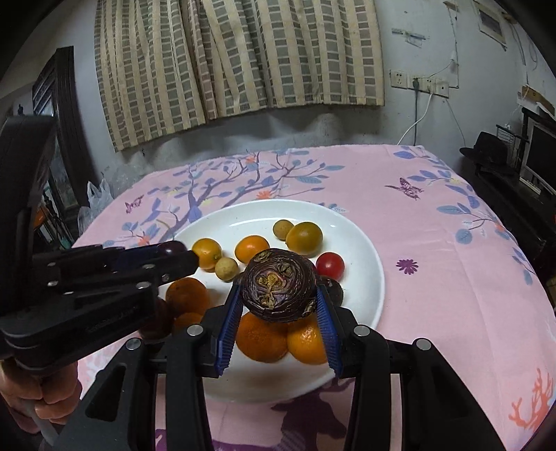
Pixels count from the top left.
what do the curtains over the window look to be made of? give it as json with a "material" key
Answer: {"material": "fabric"}
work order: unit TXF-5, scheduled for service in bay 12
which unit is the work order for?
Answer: the work order is for unit TXF-5.
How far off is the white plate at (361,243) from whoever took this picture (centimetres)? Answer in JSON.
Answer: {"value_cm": 21.1}
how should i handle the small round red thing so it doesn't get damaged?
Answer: pick it up gently with a light grip so you don't squash it.
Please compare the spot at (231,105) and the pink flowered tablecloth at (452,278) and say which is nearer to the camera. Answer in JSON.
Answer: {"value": "pink flowered tablecloth at (452,278)"}
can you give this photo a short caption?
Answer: gripper picking from a fruit plate
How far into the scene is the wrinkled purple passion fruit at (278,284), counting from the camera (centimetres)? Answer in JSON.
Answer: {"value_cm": 11.1}
